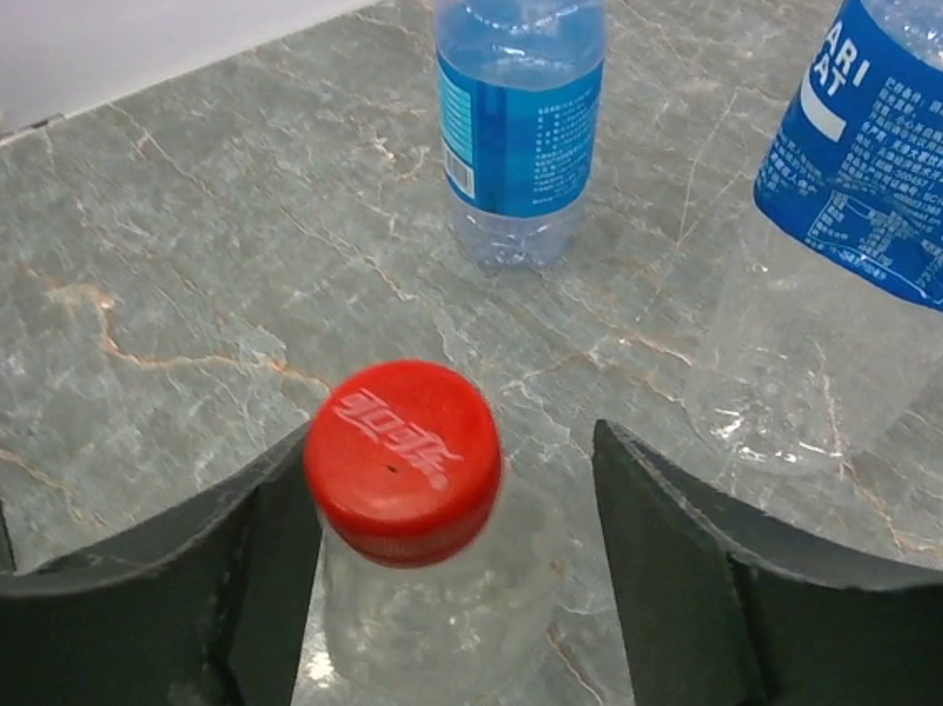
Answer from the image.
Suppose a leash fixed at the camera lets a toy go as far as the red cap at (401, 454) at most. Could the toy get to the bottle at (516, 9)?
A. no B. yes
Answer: A. no
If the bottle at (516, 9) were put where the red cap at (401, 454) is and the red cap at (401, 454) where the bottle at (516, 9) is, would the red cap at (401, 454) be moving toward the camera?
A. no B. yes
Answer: A. no
